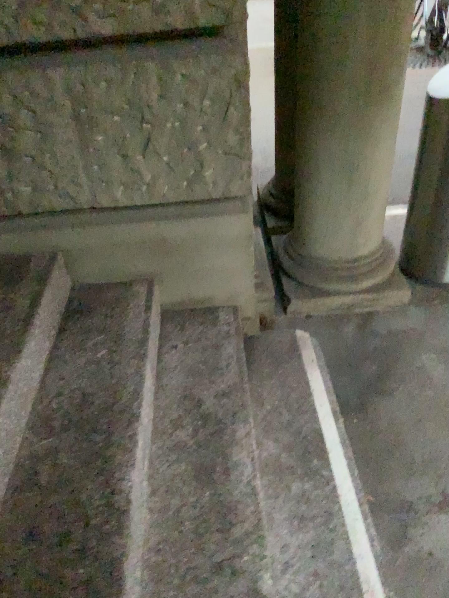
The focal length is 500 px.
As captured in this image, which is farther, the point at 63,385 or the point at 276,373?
the point at 276,373

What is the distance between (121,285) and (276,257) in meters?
0.88

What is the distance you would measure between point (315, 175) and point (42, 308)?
4.08 feet

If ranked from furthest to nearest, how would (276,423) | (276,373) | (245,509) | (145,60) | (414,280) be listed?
(414,280), (276,373), (276,423), (145,60), (245,509)

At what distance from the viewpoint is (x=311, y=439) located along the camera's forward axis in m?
1.63

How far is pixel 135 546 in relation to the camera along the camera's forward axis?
1090 mm

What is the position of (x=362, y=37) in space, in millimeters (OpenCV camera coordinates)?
(484, -889, 1723)

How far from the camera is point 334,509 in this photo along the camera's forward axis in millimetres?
1440

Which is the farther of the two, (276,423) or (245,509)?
(276,423)

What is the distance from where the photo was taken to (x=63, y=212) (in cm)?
169

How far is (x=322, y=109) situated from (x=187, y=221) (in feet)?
2.34

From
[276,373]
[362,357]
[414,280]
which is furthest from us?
[414,280]

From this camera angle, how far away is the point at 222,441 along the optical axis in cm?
146

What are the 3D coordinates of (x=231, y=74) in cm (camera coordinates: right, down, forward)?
(2, -63, 143)

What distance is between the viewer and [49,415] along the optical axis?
4.49ft

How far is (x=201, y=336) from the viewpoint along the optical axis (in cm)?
182

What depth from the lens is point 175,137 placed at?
5.04 feet

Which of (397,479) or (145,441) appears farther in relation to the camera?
(397,479)

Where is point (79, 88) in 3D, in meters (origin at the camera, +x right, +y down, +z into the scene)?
(-0.42, -0.59, 1.43)

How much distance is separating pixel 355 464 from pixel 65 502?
0.97m

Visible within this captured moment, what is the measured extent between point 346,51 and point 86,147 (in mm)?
971

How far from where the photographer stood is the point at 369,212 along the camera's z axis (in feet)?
7.14

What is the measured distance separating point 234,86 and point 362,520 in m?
1.31
